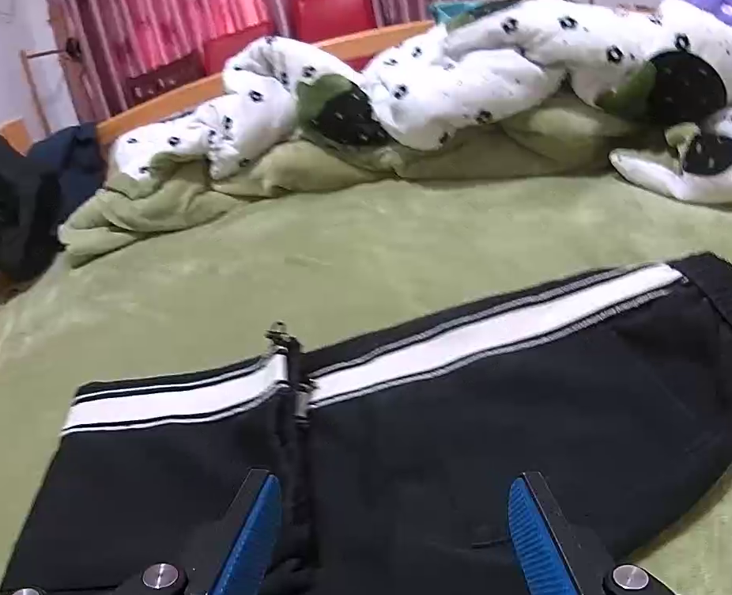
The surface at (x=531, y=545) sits 9 centimeters from the camera.
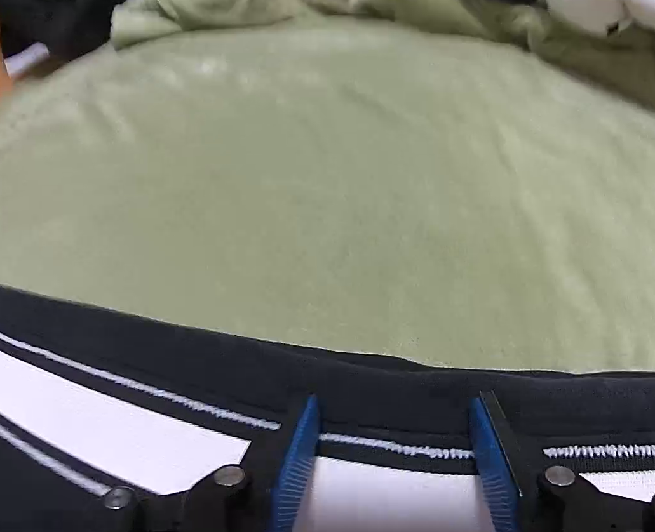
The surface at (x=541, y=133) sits 25 centimeters from the camera.
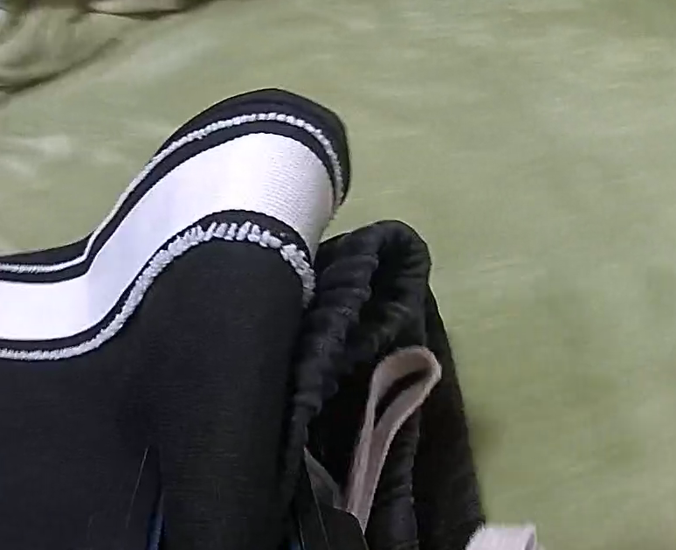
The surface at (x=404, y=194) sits 30 centimeters from the camera.
